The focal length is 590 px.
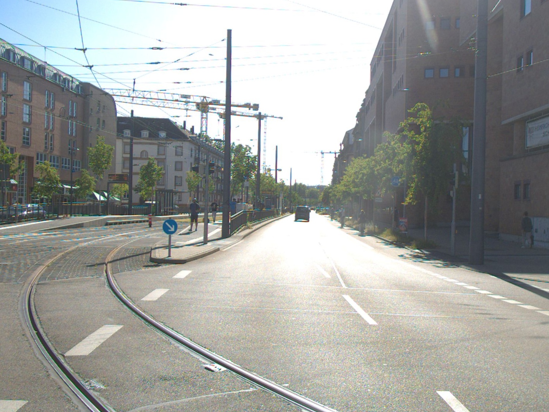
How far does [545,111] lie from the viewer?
2872cm

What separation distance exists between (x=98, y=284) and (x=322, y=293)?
4667 millimetres

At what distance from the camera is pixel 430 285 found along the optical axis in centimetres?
1384

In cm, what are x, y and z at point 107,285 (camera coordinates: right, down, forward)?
(-342, 156, 1208)

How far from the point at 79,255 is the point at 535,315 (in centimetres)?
1399

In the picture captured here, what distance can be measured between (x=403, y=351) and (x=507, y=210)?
2885 cm

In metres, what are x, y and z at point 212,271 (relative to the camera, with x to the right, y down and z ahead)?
(-1.57, 1.59, 15.01)

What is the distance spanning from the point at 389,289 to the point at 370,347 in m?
5.80

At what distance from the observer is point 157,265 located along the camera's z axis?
15690 mm

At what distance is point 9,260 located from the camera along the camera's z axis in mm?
17209

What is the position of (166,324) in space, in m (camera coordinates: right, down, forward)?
(-1.48, 1.54, 8.07)

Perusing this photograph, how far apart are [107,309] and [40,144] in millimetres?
76257

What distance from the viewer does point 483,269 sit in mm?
18411

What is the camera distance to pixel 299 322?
8.33 metres

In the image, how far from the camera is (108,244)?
82.7 ft

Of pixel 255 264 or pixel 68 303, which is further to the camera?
pixel 255 264

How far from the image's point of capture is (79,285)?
1200 cm

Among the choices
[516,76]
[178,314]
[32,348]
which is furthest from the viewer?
[516,76]

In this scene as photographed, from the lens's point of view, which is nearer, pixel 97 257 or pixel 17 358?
pixel 17 358

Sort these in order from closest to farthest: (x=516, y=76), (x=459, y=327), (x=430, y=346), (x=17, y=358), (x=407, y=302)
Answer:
(x=17, y=358)
(x=430, y=346)
(x=459, y=327)
(x=407, y=302)
(x=516, y=76)

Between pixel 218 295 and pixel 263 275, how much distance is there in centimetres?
385

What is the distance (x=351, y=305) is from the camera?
10.2 metres

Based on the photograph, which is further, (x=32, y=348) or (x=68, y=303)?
(x=68, y=303)
